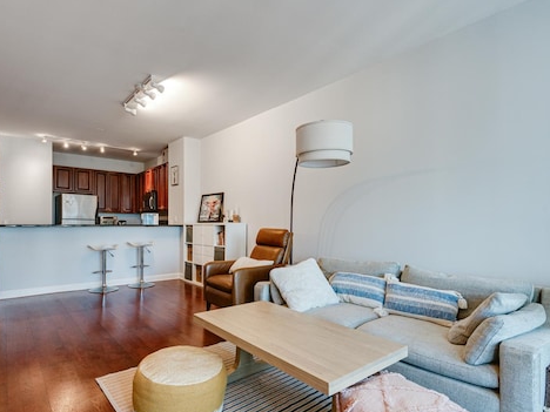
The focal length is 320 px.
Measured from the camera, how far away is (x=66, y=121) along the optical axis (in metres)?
4.66

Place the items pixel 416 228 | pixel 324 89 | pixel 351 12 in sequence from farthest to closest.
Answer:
pixel 324 89
pixel 416 228
pixel 351 12

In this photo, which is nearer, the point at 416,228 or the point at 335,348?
the point at 335,348

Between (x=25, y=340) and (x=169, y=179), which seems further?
(x=169, y=179)

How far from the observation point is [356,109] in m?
3.42

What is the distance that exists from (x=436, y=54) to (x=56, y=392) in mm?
3818

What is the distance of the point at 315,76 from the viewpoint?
137 inches

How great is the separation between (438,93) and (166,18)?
2.27 metres

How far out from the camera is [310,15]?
8.01ft

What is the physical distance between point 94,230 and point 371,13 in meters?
4.74

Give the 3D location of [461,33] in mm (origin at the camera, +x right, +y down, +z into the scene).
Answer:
(1468, -1368, 2742)

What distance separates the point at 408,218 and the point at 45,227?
484 centimetres

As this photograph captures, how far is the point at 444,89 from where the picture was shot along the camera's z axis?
2.81 metres

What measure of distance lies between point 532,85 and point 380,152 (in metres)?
1.15

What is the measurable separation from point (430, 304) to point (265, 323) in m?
1.22

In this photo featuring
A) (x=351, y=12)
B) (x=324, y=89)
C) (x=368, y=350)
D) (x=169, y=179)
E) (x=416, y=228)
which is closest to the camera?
(x=368, y=350)

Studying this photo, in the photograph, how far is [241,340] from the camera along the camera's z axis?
1730mm

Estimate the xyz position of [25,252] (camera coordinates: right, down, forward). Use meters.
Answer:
(-3.63, 0.68, 4.33)

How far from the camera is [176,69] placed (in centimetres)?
317

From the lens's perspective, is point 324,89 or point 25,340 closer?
point 25,340

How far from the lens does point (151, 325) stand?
10.4 ft

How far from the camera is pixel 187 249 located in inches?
220

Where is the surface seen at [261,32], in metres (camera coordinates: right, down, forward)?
(-0.12, -1.39, 2.63)
